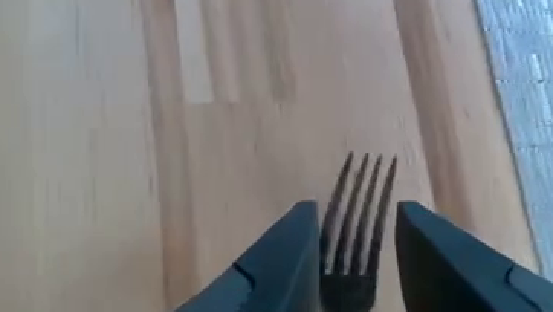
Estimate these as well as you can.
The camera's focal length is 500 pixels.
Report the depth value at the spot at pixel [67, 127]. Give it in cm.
14.7 cm
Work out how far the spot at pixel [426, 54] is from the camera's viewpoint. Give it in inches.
7.5 in
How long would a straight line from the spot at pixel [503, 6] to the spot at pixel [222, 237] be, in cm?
15.8 cm
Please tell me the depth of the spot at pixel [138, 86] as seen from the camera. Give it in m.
0.156 m
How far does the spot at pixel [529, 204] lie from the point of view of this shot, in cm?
18.9 cm
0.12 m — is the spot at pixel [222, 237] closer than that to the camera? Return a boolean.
false
